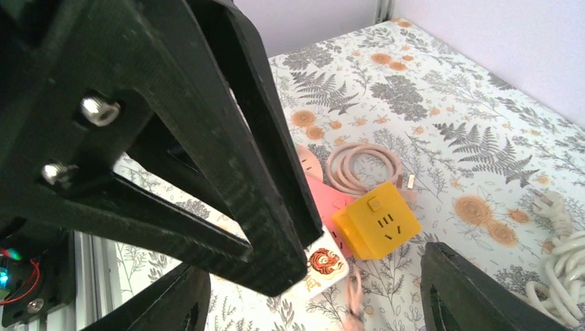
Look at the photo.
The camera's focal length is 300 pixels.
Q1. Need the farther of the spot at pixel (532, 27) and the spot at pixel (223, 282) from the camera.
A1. the spot at pixel (532, 27)

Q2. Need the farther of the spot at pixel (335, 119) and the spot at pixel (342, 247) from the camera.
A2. the spot at pixel (335, 119)

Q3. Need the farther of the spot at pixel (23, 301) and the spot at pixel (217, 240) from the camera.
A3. the spot at pixel (23, 301)

